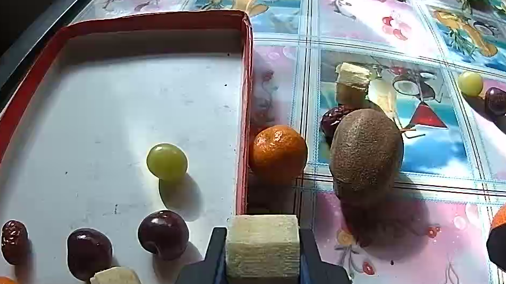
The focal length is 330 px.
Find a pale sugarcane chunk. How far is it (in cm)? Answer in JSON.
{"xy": [261, 245], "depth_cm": 10.3}
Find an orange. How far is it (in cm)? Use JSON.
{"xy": [279, 151], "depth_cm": 18.5}
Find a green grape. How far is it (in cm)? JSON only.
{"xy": [166, 161], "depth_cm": 19.1}
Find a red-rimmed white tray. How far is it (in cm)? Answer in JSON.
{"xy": [110, 89], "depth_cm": 25.5}
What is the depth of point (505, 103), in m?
0.232
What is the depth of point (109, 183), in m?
0.202
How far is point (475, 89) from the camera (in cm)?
24.7
